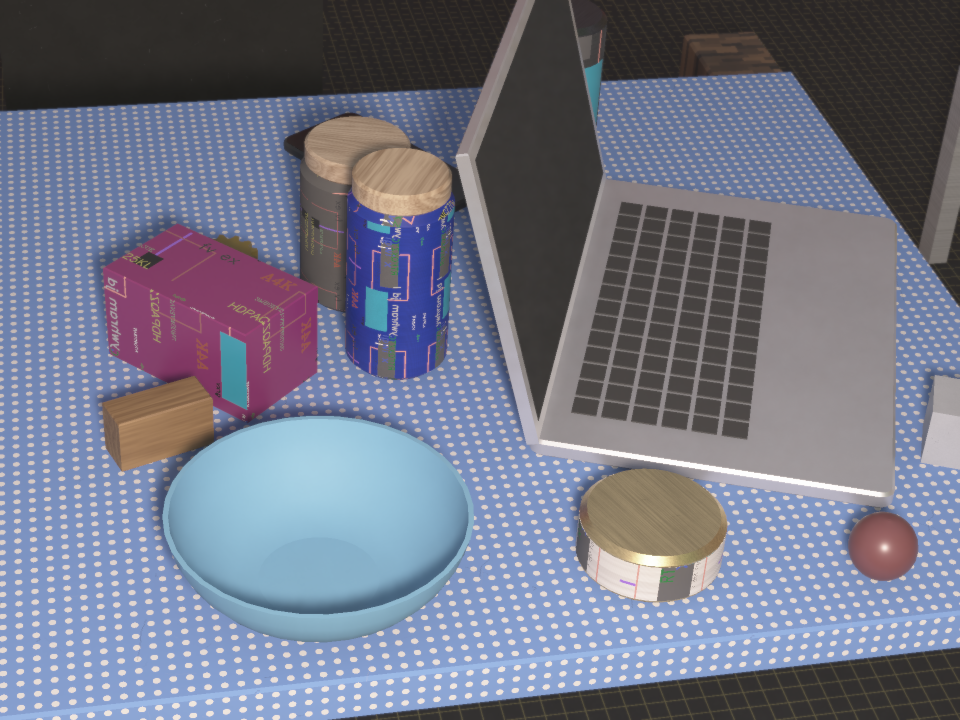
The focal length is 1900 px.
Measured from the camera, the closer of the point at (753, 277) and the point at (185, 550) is the point at (185, 550).
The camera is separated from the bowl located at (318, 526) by 110.8 cm.
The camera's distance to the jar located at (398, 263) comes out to 117.6 cm.
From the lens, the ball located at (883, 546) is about 107.8 cm away.
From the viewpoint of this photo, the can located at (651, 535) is 107.2 cm away.
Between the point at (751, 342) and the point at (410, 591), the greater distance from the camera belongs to the point at (751, 342).
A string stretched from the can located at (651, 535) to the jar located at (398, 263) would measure 24.0 cm.
